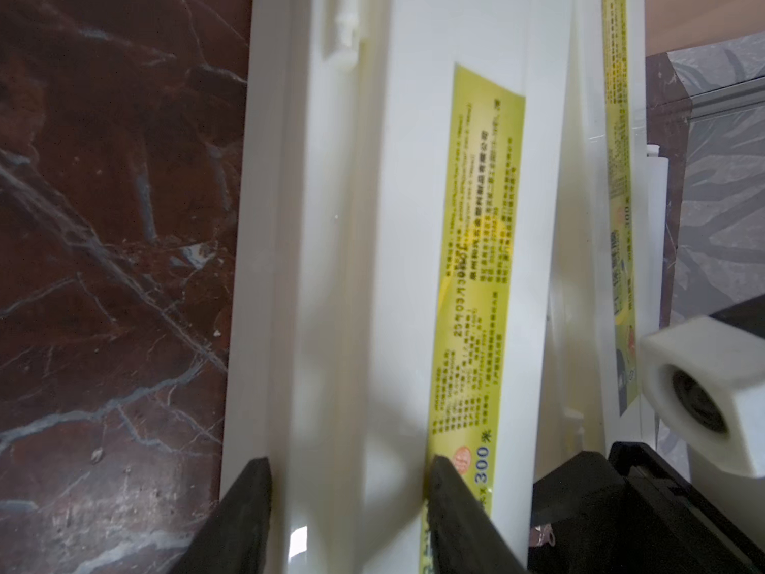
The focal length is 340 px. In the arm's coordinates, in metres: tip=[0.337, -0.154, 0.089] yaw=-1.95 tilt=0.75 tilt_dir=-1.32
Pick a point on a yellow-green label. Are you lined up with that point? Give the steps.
Yellow-green label: at (474, 275)
Going straight down, the gripper lands at: (349, 475)
Gap right in the image ≈ 0.031 m
Gap up in the image ≈ 0.052 m
Image right, in the arm's axes = (cos(yaw), sin(yaw)) = (cos(-1.95), sin(-1.95)) = (-0.370, -0.929)
Image up, in the arm's axes = (-sin(yaw), cos(yaw)) = (0.929, -0.370)
Move = gap right * image right + gap up * image up = 0.031 * (-0.370, -0.929) + 0.052 * (0.929, -0.370) = (0.037, -0.048) m
Goal = tip + move = (0.337, -0.154) + (0.037, -0.048) = (0.374, -0.202) m
Length of the move = sqrt(0.037^2 + (-0.048)^2) = 0.061 m
Lined up (within 0.02 m)? 0.061 >= 0.02, so no
